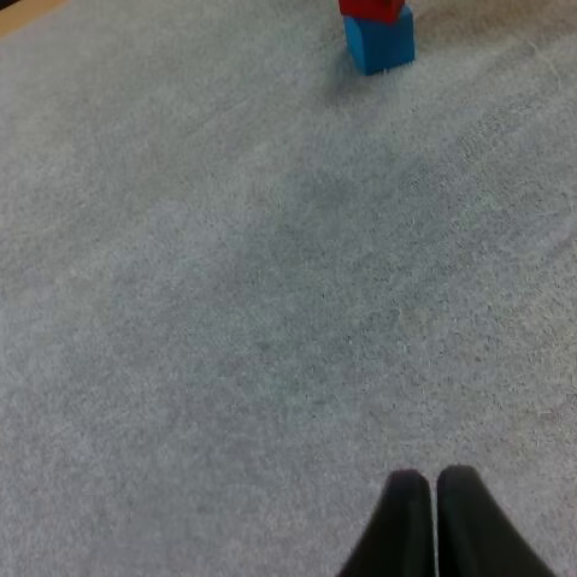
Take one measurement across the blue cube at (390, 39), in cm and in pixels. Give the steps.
Real span: about 4.9 cm
Opposite edges: (348, 47), (413, 36)
Span in pixels = sqrt((413 - 348)^2 + (47 - 36)^2) = 66 px
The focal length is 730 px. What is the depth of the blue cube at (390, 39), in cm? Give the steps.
Distance from the camera = focal length * real span / span in pixels = 730 * 4.9 / 66 = 54.2 cm
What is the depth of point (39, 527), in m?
0.372
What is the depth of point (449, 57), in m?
0.534
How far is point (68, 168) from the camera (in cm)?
50.1
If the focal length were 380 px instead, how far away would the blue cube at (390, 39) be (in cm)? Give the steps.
Distance from the camera = focal length * real span / span in pixels = 380 * 4.9 / 66 = 28.2 cm
